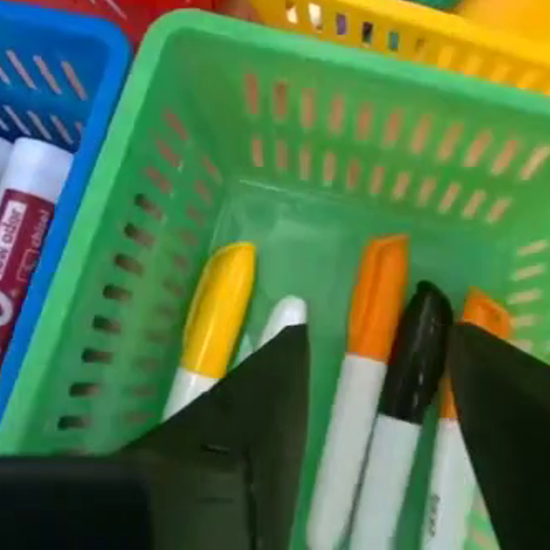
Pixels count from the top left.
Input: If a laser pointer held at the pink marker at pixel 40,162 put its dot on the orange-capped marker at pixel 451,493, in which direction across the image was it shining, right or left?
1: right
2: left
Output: 1: right
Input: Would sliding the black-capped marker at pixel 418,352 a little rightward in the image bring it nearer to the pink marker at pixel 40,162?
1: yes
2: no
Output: 2: no
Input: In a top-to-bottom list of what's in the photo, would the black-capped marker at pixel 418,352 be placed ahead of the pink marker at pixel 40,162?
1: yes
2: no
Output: 2: no
